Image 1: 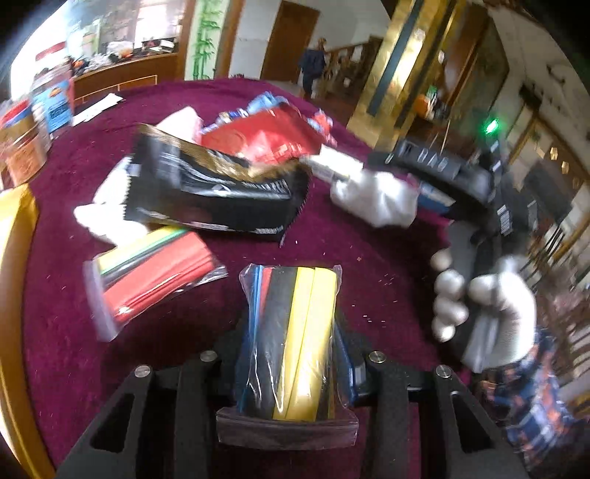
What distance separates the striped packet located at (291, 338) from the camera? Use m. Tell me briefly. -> About 0.098 meters.
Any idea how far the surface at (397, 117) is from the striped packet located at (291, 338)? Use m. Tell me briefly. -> Best guess: 2.263 meters.
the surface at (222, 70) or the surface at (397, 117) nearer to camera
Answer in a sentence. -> I'd say the surface at (222, 70).
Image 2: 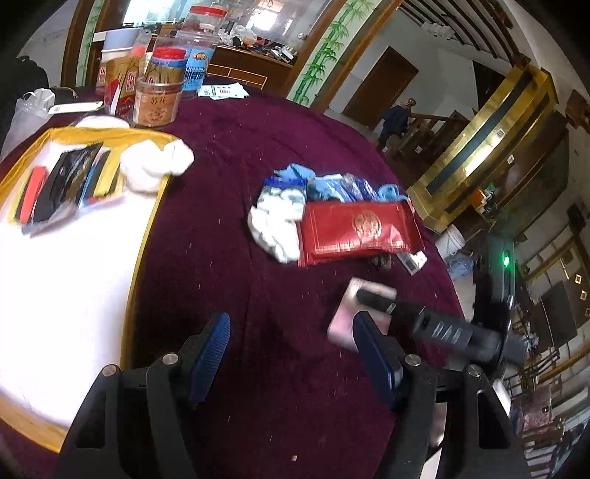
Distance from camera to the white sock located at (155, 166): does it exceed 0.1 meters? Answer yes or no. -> Yes.
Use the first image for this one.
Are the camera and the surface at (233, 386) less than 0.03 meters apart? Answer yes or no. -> No.
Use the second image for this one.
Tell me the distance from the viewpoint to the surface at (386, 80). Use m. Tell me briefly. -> 3.278 meters, roughly.
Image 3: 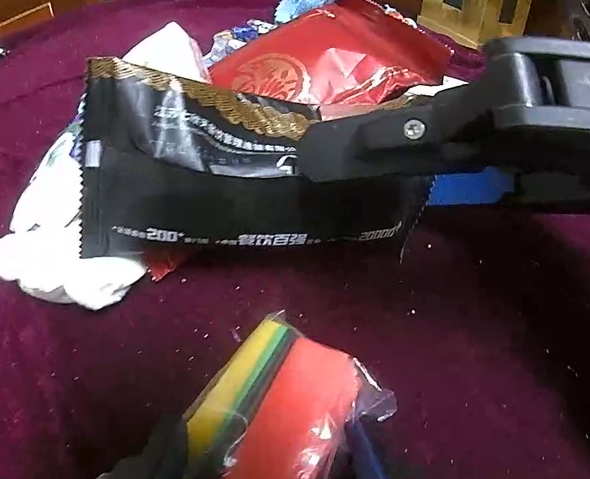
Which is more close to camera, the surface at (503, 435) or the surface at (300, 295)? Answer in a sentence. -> The surface at (503, 435) is nearer the lens.
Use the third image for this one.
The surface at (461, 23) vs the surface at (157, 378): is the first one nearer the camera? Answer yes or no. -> No.
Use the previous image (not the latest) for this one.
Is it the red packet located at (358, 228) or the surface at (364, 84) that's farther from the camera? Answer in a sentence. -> The surface at (364, 84) lies farther out.
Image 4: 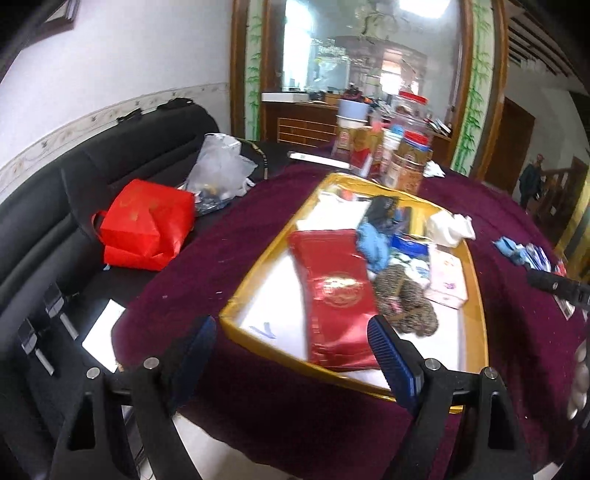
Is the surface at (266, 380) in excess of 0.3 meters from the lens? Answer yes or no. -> No.
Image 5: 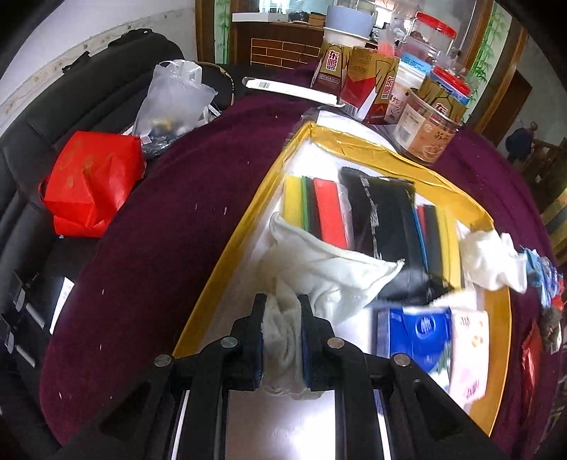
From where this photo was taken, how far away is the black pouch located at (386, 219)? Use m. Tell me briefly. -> 0.128 meters or so.
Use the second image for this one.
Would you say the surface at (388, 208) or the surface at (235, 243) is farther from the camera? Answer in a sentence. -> It's the surface at (388, 208).
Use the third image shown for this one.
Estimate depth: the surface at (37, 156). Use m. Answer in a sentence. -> I'd estimate 0.237 meters.
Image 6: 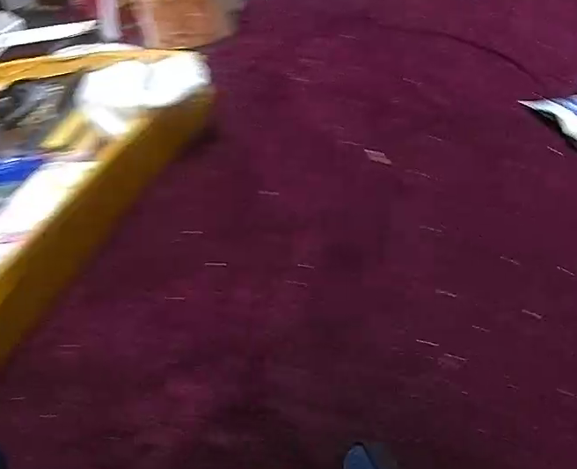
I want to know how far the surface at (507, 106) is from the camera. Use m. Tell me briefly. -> 0.337 meters from the camera.
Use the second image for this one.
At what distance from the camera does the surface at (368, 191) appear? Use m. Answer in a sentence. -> The surface at (368, 191) sits about 0.348 meters away.
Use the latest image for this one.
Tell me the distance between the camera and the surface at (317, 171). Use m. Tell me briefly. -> 0.293 meters.
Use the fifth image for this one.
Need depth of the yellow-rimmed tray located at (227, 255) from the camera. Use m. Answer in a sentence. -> Its depth is about 0.105 meters.
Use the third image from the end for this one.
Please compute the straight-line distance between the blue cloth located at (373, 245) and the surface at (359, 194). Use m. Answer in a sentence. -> My estimate is 0.168 meters.
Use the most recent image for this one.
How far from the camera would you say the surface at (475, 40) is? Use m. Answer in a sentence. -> Its depth is about 0.421 meters.
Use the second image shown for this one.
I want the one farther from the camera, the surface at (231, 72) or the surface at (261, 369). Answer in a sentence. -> It would be the surface at (231, 72).
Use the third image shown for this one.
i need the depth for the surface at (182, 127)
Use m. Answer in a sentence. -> It's roughly 0.133 meters from the lens.
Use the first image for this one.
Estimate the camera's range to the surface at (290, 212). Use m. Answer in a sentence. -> The camera is 0.186 meters from the surface at (290, 212).
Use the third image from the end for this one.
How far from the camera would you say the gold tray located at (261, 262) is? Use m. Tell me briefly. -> Roughly 0.202 meters.
